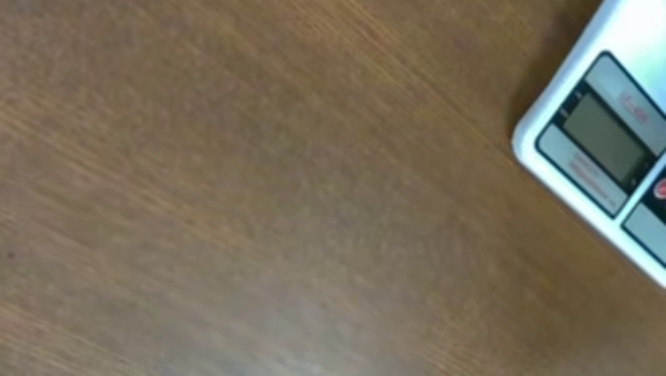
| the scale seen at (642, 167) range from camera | 31.9 centimetres |
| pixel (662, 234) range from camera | 33.5 centimetres |
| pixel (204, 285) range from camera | 27.5 centimetres |
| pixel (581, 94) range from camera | 29.8 centimetres |
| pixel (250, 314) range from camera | 28.4 centimetres |
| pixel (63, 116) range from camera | 24.9 centimetres |
